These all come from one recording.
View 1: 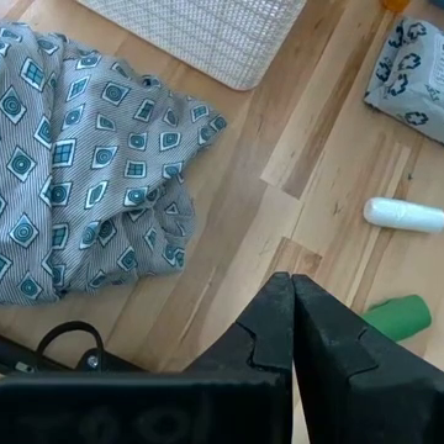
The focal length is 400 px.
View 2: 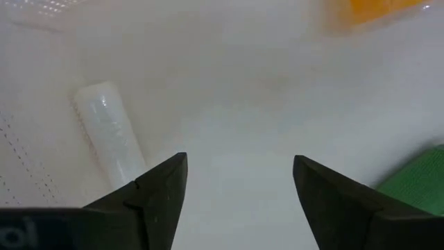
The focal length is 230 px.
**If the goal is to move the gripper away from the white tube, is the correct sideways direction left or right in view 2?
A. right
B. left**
A

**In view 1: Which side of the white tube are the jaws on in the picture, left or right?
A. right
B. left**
B

